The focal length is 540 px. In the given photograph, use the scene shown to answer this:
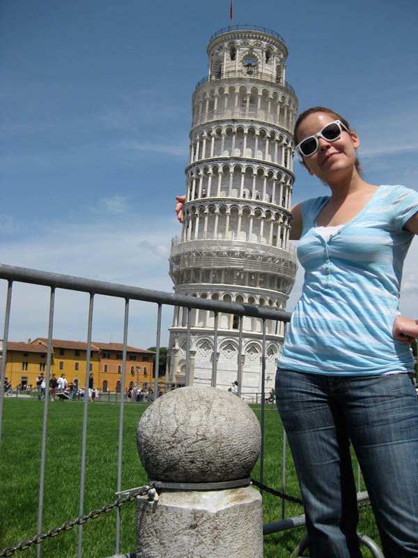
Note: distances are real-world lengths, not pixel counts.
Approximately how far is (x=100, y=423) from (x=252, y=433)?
11521mm

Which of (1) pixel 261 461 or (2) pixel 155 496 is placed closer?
(2) pixel 155 496

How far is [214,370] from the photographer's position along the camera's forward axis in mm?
3512

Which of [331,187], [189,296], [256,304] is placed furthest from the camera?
[256,304]

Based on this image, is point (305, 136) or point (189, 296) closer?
point (305, 136)

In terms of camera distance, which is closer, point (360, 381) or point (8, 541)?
point (360, 381)

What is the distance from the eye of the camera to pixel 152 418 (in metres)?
2.32

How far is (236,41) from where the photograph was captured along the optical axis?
52.2 m

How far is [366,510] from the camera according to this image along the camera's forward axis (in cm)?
421

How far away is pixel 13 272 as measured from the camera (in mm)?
2533

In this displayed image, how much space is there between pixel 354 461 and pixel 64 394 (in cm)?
2577

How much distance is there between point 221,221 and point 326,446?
4871cm

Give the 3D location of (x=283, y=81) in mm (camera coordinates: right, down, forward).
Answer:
(7316, -19405, 52875)

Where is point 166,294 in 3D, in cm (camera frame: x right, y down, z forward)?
(-24, 9, 310)

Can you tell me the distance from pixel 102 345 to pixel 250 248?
1076 inches

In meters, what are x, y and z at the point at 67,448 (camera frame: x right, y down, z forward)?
(-2.20, 2.64, 8.38)

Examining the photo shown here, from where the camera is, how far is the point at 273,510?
434 centimetres

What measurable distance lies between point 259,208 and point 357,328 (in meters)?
48.9

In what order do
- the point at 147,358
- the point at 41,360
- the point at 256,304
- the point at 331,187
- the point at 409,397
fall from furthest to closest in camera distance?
the point at 147,358 > the point at 41,360 > the point at 256,304 > the point at 331,187 > the point at 409,397

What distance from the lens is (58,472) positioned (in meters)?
6.22

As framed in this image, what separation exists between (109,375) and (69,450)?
61567 mm

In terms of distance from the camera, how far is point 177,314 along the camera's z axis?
5056cm

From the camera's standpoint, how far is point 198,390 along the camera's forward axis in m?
2.44
